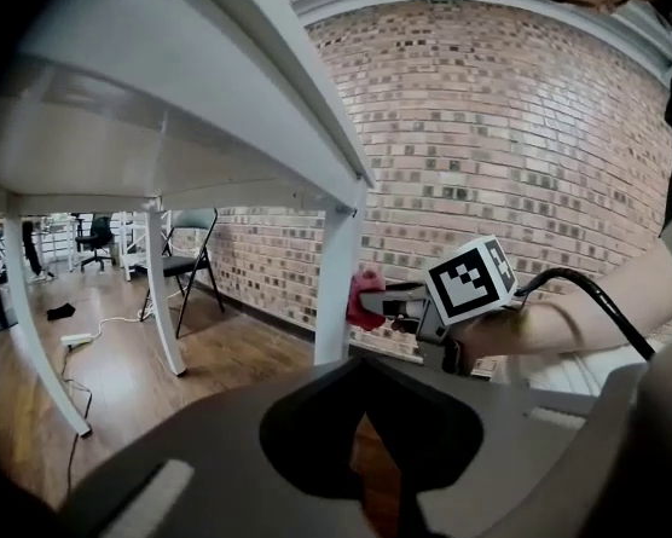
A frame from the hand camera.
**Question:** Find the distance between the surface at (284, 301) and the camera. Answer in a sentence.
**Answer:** The surface at (284, 301) lies at roughly 1122 millimeters from the camera.

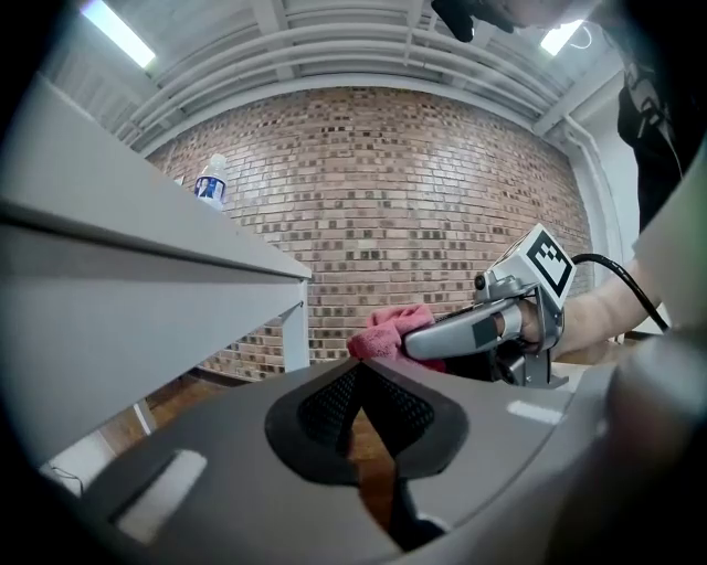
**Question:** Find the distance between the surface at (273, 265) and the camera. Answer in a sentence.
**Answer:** The surface at (273, 265) lies at roughly 148 millimeters from the camera.

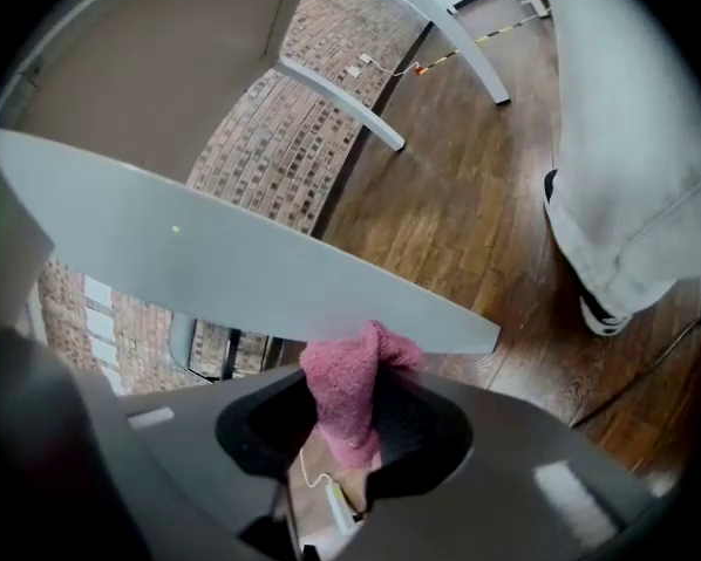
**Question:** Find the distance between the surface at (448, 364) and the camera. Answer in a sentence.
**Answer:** The surface at (448, 364) lies at roughly 339 millimeters from the camera.

